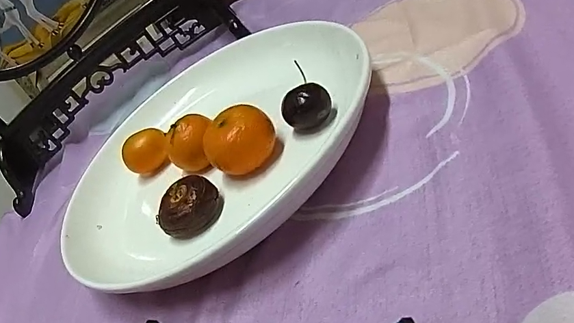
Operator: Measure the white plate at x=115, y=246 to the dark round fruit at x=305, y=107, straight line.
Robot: 6.5 in.
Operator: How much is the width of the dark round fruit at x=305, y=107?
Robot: 1.2 in.
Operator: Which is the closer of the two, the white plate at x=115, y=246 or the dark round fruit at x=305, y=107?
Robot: The dark round fruit.
